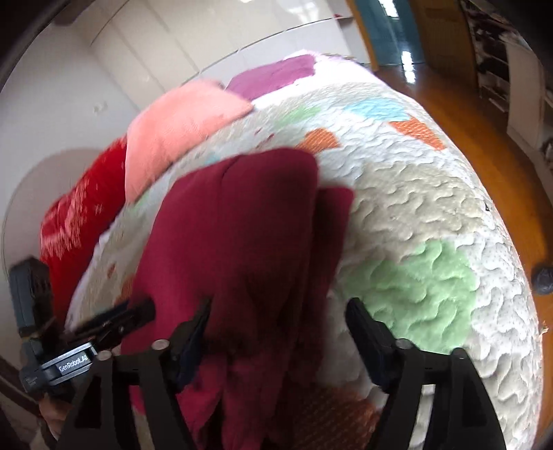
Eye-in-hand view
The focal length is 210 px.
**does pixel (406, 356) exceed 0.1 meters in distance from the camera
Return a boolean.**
False

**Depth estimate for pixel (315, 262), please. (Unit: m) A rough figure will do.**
0.15 meters.

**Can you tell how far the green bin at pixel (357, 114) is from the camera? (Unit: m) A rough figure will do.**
This photo doesn't show any green bin.

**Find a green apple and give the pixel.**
I don't see a green apple.

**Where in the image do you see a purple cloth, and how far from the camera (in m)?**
(273, 78), 0.52 meters

